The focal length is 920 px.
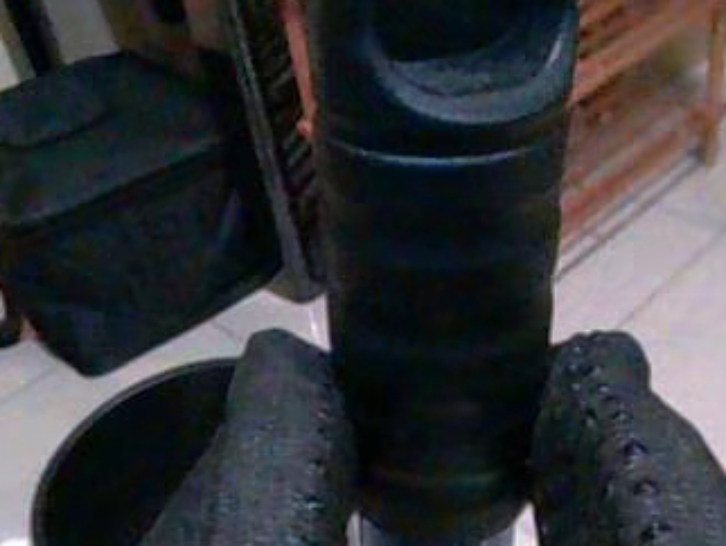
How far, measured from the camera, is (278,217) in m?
1.156

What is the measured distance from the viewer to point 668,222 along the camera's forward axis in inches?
47.60

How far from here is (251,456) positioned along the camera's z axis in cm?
7.5

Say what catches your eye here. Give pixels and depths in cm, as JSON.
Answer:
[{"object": "dustpan handle", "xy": [438, 219], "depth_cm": 7.8}]

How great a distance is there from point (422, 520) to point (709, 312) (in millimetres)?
1045

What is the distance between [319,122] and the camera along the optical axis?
81 mm

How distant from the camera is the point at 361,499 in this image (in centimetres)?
9.8

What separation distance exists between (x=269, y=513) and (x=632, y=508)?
0.029 metres

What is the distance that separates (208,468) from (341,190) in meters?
0.026

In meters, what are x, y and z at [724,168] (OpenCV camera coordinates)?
(0.511, -0.149, 1.280)

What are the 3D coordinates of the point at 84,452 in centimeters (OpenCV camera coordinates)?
(-22.8, 14.6, 74.3)

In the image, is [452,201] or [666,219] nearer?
[452,201]

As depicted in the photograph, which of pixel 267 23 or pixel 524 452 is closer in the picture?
pixel 524 452

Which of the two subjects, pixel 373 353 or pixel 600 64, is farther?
pixel 600 64

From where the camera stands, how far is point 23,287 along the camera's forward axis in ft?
3.709

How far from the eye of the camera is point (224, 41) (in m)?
1.045

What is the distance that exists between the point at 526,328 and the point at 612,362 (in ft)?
0.039

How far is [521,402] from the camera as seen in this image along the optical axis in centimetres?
9.1
